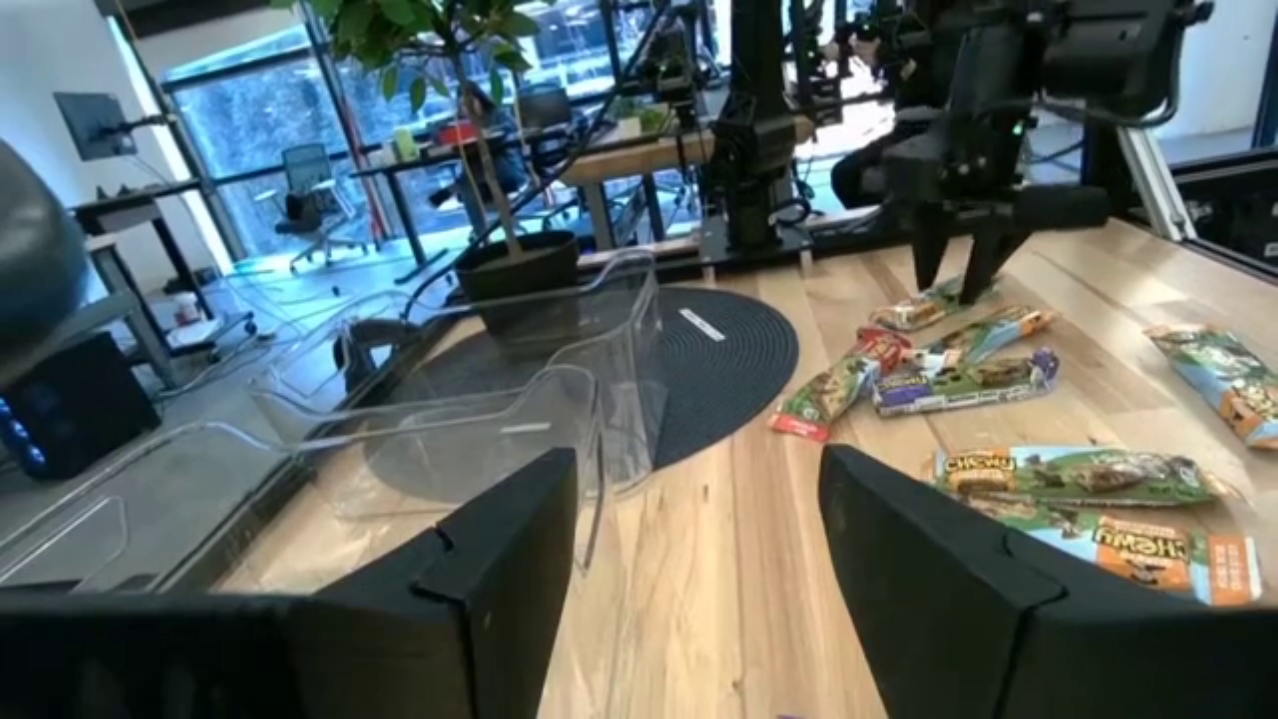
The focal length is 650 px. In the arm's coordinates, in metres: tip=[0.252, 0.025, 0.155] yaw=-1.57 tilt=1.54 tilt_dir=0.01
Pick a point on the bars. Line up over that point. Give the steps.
Bars: at (959, 370)
Spot straight below the gripper: below the image
Gap right in the image ≈ 0.173 m
Gap up in the image ≈ 0.300 m
Image right, in the arm's axes = (cos(yaw), sin(yaw)) = (cos(-1.57), sin(-1.57)) = (0.001, -1.000)
Image up, in the arm's axes = (-sin(yaw), cos(yaw)) = (1.000, 0.001)
Move = gap right × image right + gap up × image up = 0.173 × (0.001, -1.000) + 0.300 × (1.000, 0.001) = (0.300, -0.173) m
New position = tip + move = (0.252, 0.025) + (0.300, -0.173) = (0.552, -0.148) m
Distance to move = √(0.300² + (-0.173)²) = 0.346 m
Already lined up (within 0.02 m)? 0.346 ≥ 0.02, so no
